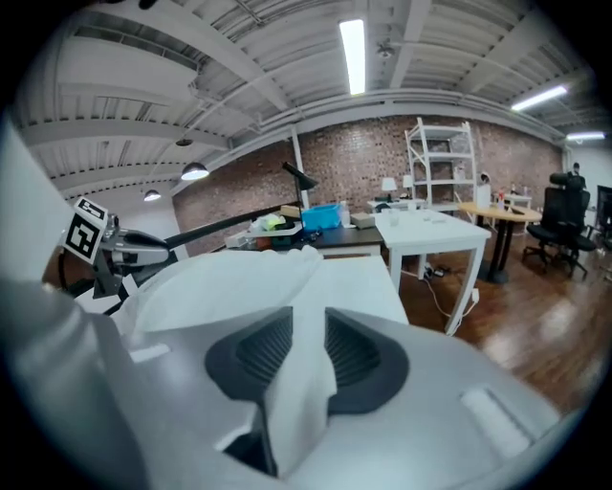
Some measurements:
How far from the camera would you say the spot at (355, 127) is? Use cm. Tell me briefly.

From where the picture was taken, the spot at (355, 127) is about 228.9 cm away.

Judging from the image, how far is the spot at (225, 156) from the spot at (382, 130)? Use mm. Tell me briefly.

Between the spot at (225, 156) and the spot at (382, 130), the distance is 3591 mm.

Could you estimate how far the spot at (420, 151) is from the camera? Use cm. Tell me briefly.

From the viewpoint of this photo, the spot at (420, 151) is 201.7 cm away.

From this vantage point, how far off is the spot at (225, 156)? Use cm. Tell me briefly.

The spot at (225, 156) lies at roughly 305.5 cm from the camera.

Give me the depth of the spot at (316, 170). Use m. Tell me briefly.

The camera sees the spot at (316, 170) at a depth of 2.770 m.

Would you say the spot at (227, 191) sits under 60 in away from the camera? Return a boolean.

false

